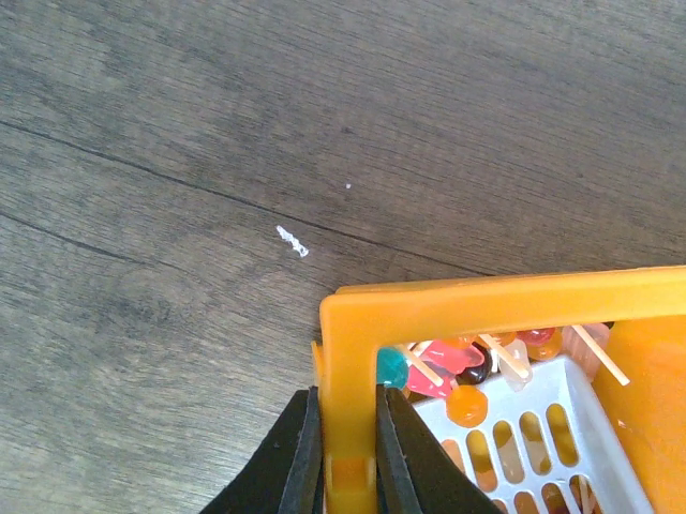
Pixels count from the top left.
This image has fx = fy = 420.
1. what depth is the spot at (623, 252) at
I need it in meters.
~0.170 m
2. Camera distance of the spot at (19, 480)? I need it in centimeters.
~15.0 cm
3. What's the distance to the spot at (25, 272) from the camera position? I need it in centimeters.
~14.6 cm
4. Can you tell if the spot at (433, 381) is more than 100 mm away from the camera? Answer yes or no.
yes
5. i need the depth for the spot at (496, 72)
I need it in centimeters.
~15.9 cm
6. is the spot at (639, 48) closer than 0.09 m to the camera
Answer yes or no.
no
